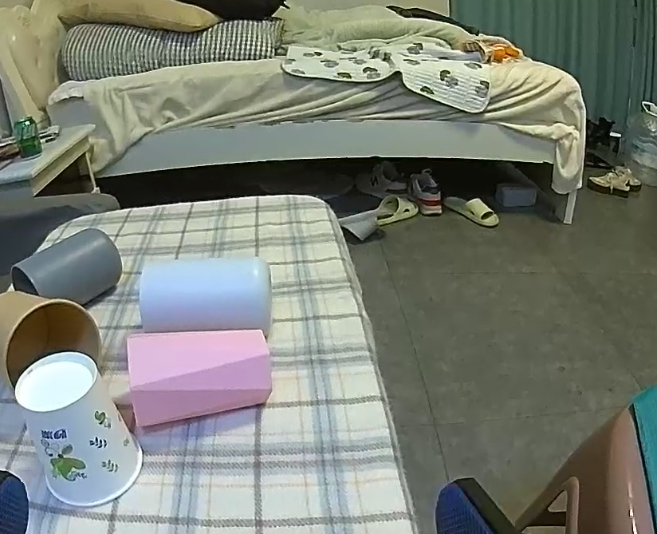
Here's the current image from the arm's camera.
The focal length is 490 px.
Distance from camera to the spot at (432,115) minus distance to the spot at (411,433): what is it?
(a) 0.66 meters
(b) 1.20 meters
(c) 2.20 meters
(d) 0.36 meters
a

Distance from camera to the spot at (609,186) minus distance to the spot at (117,165): what is it?
(a) 0.17 meters
(b) 0.32 meters
(c) 0.09 meters
(d) 0.59 meters
d

Distance from camera to the spot at (577,398) minus distance to the spot at (227,229): what is it?
(a) 0.16 meters
(b) 0.26 meters
(c) 0.43 meters
(d) 0.71 meters
c

Is the spot at (525,49) in excess of 1 meter from the lens?
(a) No
(b) Yes
b

